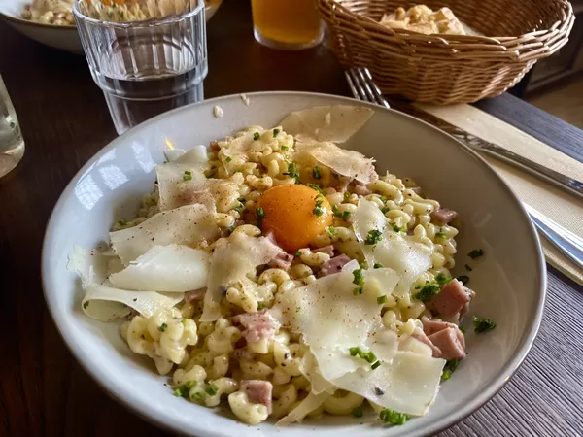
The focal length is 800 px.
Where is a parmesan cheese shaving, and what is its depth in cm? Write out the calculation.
Position in the image: (165, 231)
Endpoints: (112, 246), (214, 218)
Apparent size = sqrt((214 - 112)^2 + (246 - 218)^2) = 106 px
True size: about 5.3 cm
Depth = focal length * true size / apparent size = 800 * 5.3 / 106 = 40.0 cm
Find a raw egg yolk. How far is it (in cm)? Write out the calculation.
Position in the image: (294, 215)
Endpoints: (257, 207), (331, 220)
Apparent size = sqrt((331 - 257)^2 + (220 - 207)^2) = 75 px
True size: about 3.8 cm
Depth = focal length * true size / apparent size = 800 * 3.8 / 75 = 40.5 cm
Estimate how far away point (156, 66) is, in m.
0.513
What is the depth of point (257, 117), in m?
0.475
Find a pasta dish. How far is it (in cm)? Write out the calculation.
Position in the image: (287, 278)
Endpoints: (74, 249), (494, 324)
Apparent size = sqrt((494 - 74)^2 + (324 - 249)^2) = 427 px
True size: about 20.2 cm
Depth = focal length * true size / apparent size = 800 * 20.2 / 427 = 37.8 cm
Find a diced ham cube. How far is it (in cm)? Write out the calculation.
Position in the image: (257, 325)
Endpoints: (233, 320), (278, 328)
Apparent size = sqrt((278 - 233)^2 + (328 - 320)^2) = 46 px
True size: about 2.0 cm
Depth = focal length * true size / apparent size = 800 * 2.0 / 46 = 34.8 cm
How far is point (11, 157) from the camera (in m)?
0.479
